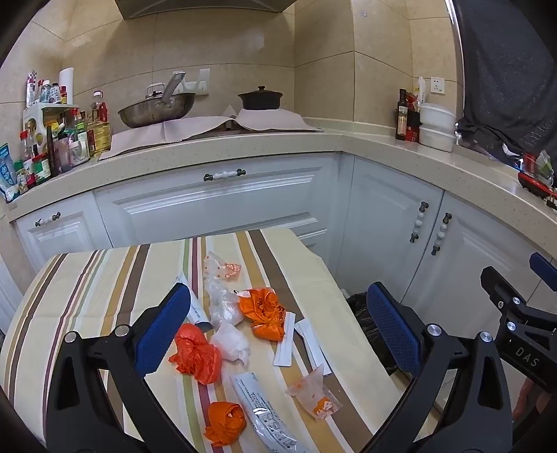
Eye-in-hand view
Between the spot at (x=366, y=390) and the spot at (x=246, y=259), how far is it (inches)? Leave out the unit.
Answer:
12.9
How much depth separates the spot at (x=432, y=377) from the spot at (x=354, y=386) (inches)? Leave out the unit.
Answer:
6.2
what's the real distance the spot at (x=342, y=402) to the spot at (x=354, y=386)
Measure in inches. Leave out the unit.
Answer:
1.0
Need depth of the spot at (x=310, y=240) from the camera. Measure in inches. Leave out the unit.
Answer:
33.4
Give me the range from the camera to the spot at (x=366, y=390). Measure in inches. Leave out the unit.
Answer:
7.5
